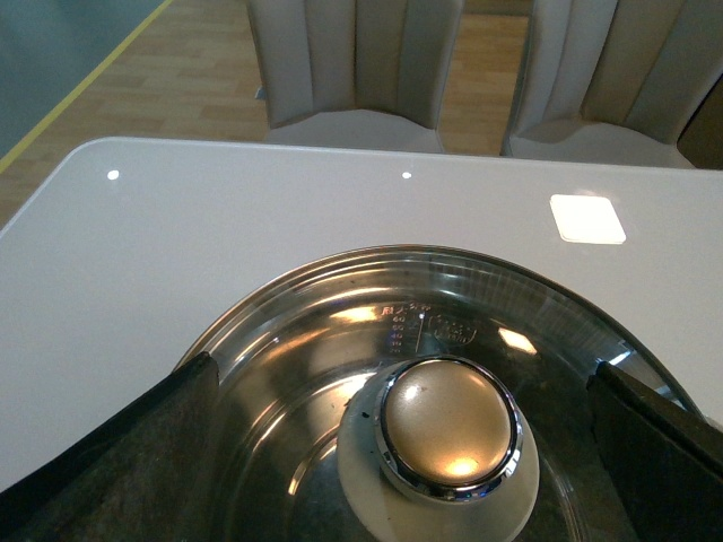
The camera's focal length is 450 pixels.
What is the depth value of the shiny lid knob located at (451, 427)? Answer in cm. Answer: 12.8 cm
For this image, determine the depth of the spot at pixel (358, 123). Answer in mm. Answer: 1155 mm
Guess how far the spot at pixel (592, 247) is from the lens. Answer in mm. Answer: 481 mm
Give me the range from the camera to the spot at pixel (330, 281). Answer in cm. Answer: 24.0 cm
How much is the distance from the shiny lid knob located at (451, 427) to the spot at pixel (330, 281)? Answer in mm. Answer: 126 mm
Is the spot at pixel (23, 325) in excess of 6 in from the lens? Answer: Yes
